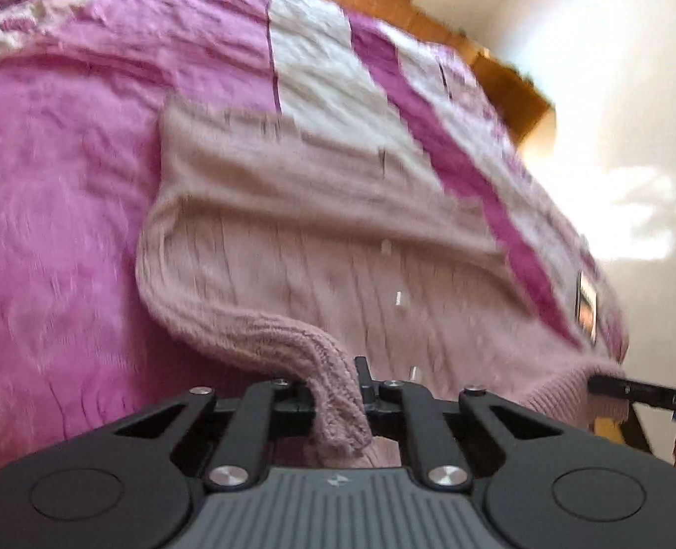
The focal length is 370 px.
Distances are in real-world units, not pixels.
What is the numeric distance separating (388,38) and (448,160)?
0.79 meters

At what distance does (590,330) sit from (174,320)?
69.4 cm

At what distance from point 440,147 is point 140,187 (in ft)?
2.02

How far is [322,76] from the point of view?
68.6 centimetres

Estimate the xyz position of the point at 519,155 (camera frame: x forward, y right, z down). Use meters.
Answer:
(1.158, 0.638, -0.421)

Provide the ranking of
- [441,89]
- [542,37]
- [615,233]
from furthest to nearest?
[542,37] → [615,233] → [441,89]

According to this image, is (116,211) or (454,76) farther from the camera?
(454,76)

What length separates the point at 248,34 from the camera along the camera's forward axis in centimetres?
69.5

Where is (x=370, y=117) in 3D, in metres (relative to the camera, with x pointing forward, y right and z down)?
(0.646, 0.059, -0.291)

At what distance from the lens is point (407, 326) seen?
0.33m

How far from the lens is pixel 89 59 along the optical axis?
35.4 cm

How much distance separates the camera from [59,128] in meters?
0.26

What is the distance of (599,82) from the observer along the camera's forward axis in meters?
1.61

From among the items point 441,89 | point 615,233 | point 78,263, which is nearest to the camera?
point 78,263

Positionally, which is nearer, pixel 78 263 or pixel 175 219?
pixel 78 263

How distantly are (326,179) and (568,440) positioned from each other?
377mm

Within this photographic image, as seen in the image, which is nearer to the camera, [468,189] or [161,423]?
[161,423]

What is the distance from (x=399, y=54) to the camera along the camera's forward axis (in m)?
1.14

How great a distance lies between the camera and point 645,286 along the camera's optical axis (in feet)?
4.44

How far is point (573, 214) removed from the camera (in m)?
1.78

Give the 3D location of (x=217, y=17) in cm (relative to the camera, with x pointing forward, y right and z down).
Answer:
(69.3, -28.4, -61.0)

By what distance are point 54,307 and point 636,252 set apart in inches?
81.98

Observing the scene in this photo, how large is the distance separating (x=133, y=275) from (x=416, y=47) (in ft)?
4.70
